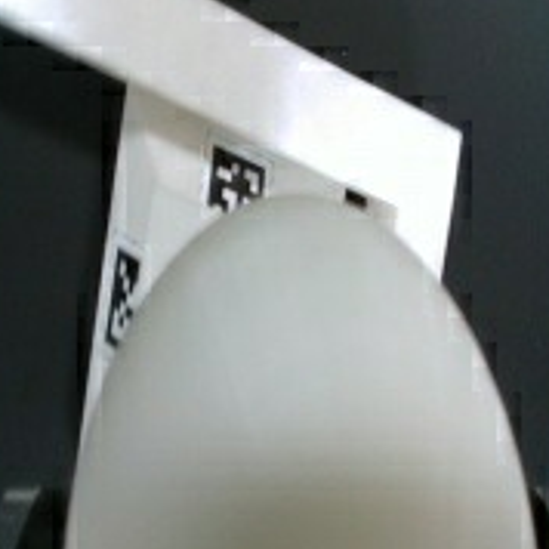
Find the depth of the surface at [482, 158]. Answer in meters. About 0.210 meters
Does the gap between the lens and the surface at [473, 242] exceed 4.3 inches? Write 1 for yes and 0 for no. 1
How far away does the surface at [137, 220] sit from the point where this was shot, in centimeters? About 16.7 centimeters
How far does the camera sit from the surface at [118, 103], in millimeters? About 180 millimeters
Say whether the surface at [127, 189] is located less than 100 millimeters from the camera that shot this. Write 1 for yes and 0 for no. 0
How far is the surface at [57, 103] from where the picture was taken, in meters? About 0.175 meters
